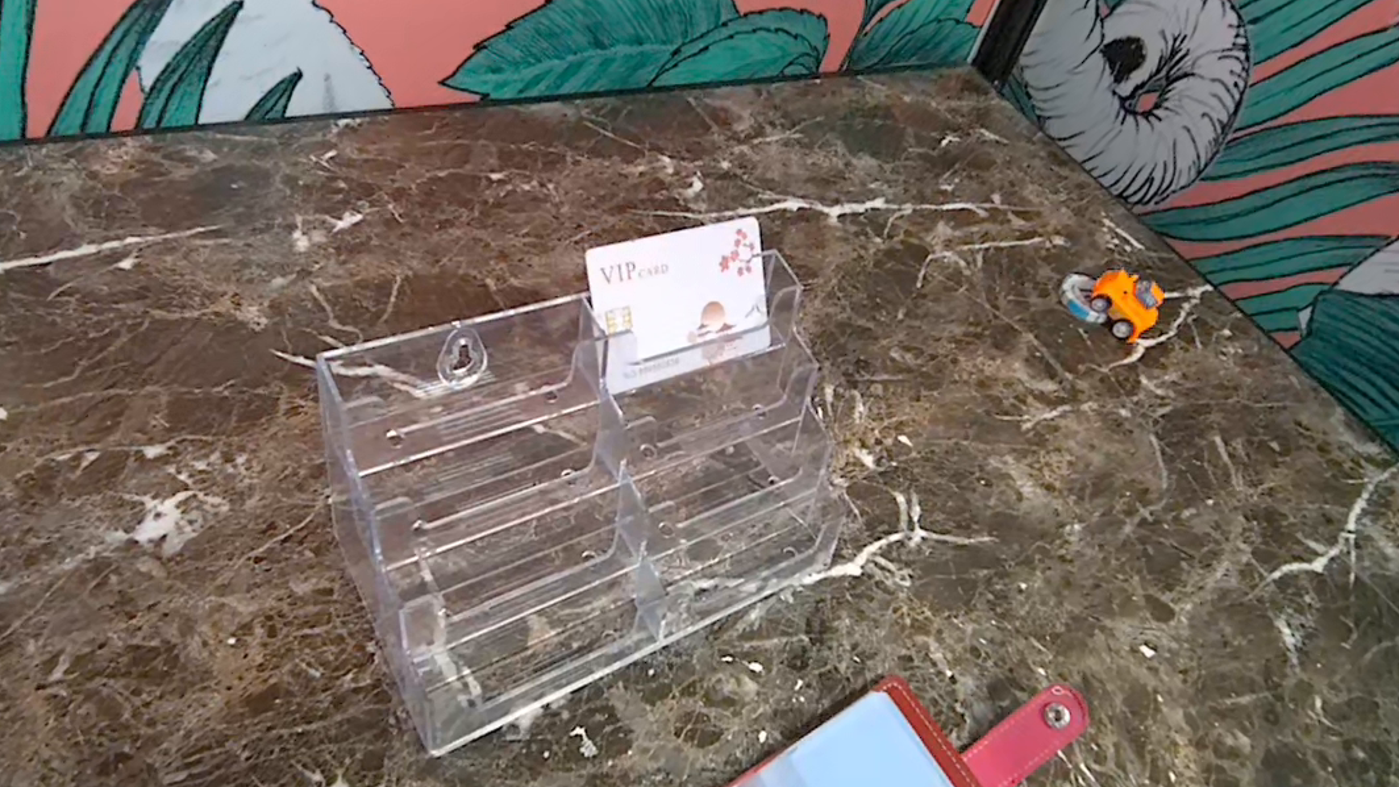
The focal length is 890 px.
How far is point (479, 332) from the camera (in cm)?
32.9
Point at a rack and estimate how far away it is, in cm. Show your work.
Pixel: (459, 448)
Edge pixels: (545, 301), (626, 663)
Size in the image = sqrt((626 - 545)^2 + (663 - 301)^2) = 371 px
Actual size: about 14.3 cm
Distance from the camera = focal length * actual size / size in the image = 890 * 14.3 / 371 = 34.3 cm
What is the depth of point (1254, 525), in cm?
52.8
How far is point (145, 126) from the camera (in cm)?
51.8
